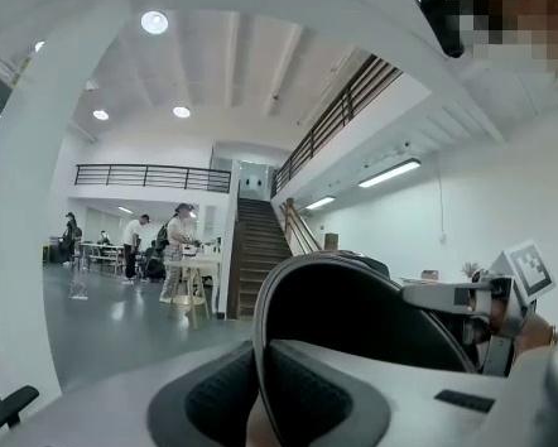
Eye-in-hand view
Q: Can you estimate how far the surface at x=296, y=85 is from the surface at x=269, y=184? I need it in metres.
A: 3.19
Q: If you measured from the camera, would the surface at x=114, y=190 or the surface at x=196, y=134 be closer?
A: surface at x=114, y=190
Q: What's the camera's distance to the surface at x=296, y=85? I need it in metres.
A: 4.87
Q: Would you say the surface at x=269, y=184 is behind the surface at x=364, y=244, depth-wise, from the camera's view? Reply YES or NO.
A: YES
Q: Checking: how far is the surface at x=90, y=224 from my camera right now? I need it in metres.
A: 4.15
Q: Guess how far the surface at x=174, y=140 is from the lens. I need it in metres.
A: 5.38
